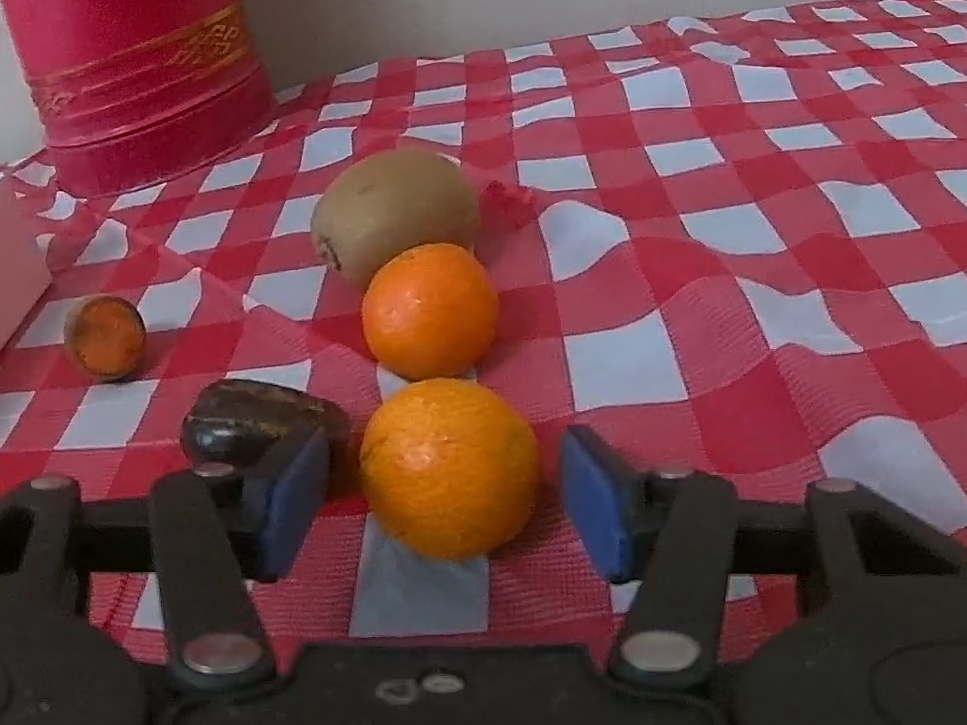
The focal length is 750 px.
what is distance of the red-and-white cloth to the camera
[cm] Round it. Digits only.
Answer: 21
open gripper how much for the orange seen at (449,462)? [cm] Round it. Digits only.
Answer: 4
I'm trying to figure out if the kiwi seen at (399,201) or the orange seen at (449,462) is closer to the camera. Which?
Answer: orange
